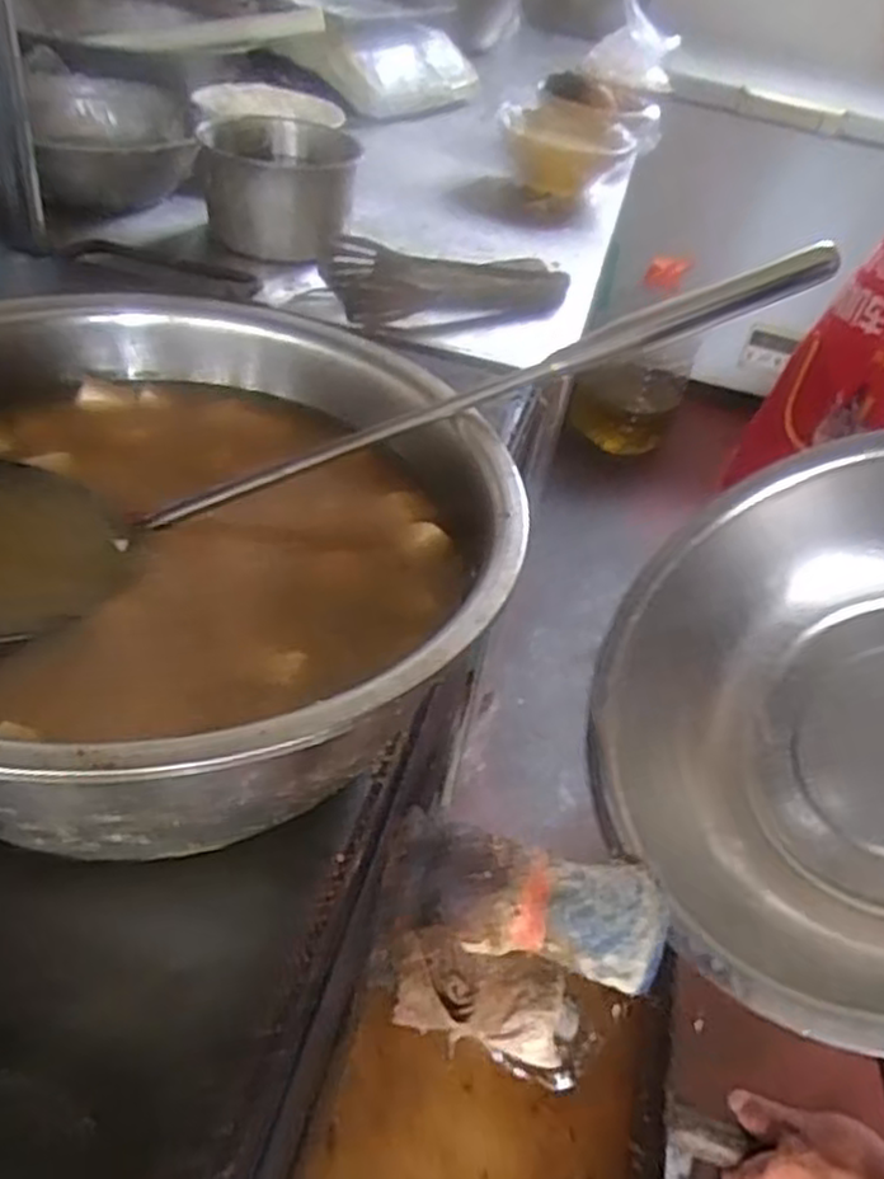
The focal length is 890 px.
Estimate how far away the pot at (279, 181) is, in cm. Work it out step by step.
Opposite edges: (197, 157), (361, 156)
Actual size ≈ 15.4 cm
Apparent size = sqrt((361 - 197)^2 + (157 - 156)^2) = 164 px
Depth = focal length * actual size / apparent size = 890 * 15.4 / 164 = 83.6 cm
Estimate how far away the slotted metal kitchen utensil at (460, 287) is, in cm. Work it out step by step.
Opposite edges: (319, 273), (563, 304)
Actual size ≈ 22.2 cm
Apparent size = sqrt((563 - 319)^2 + (304 - 273)^2) = 246 px
Depth = focal length * actual size / apparent size = 890 * 22.2 / 246 = 80.3 cm
